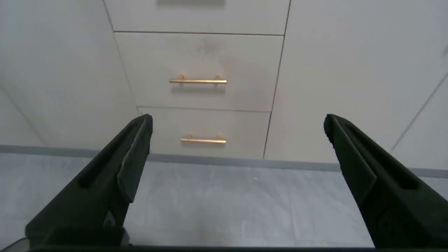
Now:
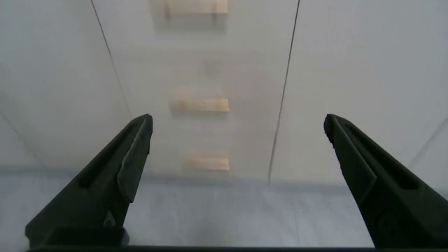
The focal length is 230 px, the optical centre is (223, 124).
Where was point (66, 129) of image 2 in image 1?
[69, 109]
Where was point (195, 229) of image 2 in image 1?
[194, 204]
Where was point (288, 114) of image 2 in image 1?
[282, 93]
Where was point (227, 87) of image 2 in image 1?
[224, 66]
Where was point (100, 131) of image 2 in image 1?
[102, 111]
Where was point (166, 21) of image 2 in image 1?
out of view
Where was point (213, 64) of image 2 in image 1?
[212, 44]
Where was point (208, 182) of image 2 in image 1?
[206, 162]
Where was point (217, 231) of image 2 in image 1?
[214, 206]
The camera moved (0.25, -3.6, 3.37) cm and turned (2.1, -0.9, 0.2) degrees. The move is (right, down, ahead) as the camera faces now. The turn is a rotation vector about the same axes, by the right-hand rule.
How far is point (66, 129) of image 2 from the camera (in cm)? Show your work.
Match in image 1: (69, 109)
Lens distortion: small
With the camera's turn undone = (69, 109) rotated by (-2.1, 0.9, -0.2) degrees = (74, 118)
Shift in y = 118 - 129 = -11 px
Pixels from centre = 118 - 124 = -6 px
Depth = (focal length × move down - pixels from centre × move ahead) / shift = (230 × (-3.6) - (-6) × 3.37) / (-11) = (-828 - (-20.22)) / (-11) = -807.78 / (-11) = 73.4 cm
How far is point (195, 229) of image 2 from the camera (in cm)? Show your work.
Match in image 1: (194, 204)
Lens distortion: small
With the camera's turn undone = (194, 204) rotated by (-2.1, 0.9, -0.2) degrees = (198, 214)
Shift in y = 214 - 229 = -15 px
Pixels from centre = 214 - 124 = 90 px
Depth = (focal length × move down - pixels from centre × move ahead) / shift = (230 × (-3.6) - 90 × 3.37) / (-15) = (-828 - 303.3) / (-15) = -1131.3 / (-15) = 75.4 cm
